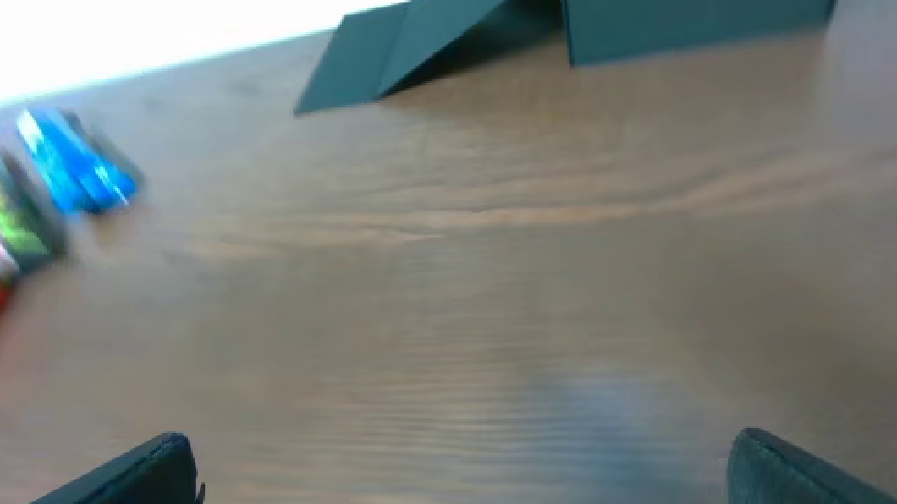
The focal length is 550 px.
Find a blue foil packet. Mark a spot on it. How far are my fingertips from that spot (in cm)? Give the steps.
Where the fingertips would meet: pixel (452, 474), depth: about 9.5 cm
Blue foil packet: pixel (92, 185), depth: about 43.2 cm
Forward = object depth - fingertip depth = 43.2 - 9.5 = 33.7 cm
Right of the fingertips: about -28.7 cm
Down from the fingertips: about -10.5 cm
Straight-line distance = sqrt(forward^2 + right^2 + down^2) = sqrt(33.7^2 + (-28.7)^2 + (-10.5)^2) = 45.5 cm
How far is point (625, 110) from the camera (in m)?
0.369
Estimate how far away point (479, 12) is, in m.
0.404
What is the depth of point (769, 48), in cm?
37.9
